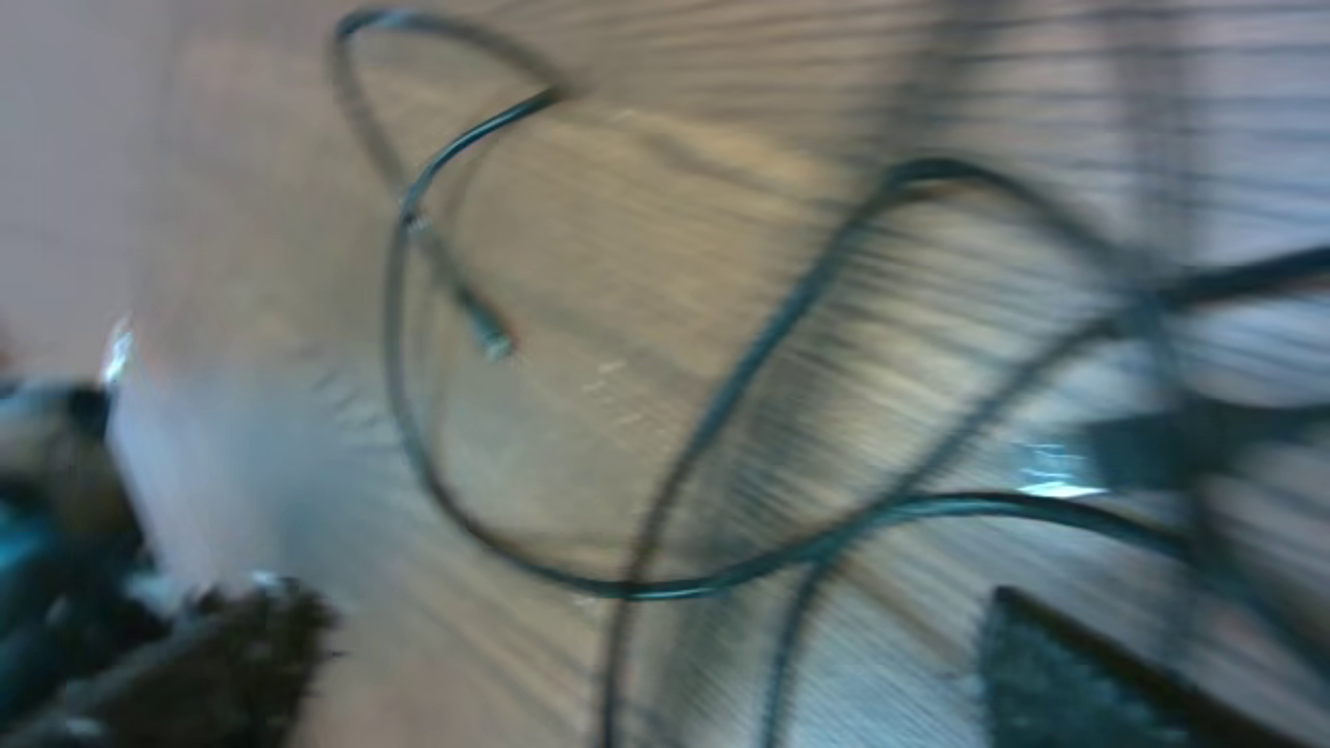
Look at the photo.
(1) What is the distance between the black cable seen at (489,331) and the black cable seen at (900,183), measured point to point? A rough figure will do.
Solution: Looks like 0.17 meters.
